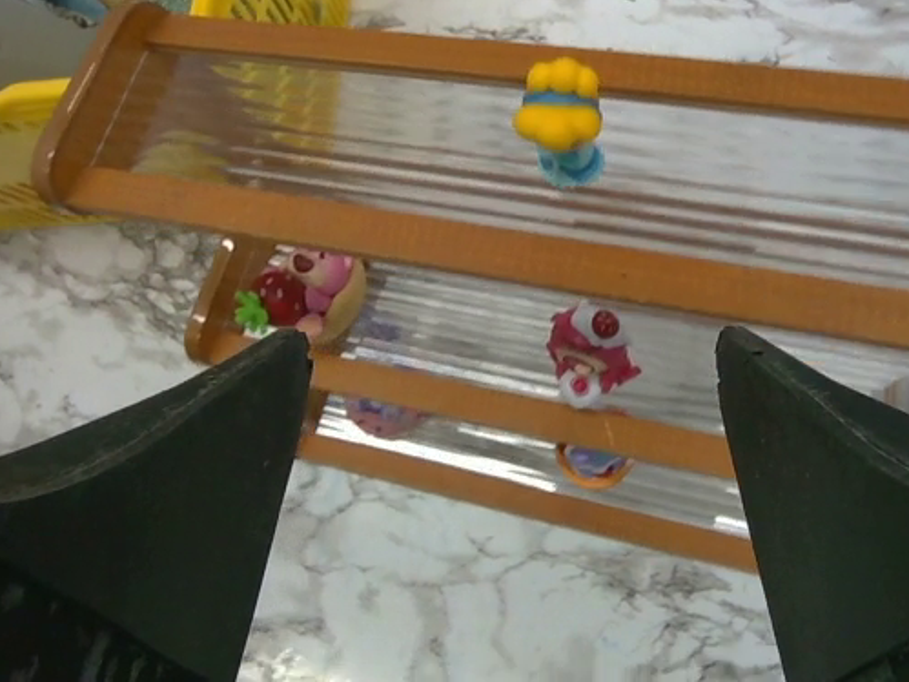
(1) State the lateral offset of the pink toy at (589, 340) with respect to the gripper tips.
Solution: Looks like 0.031 m to the right.
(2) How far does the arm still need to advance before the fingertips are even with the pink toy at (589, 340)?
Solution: 0.102 m or so.
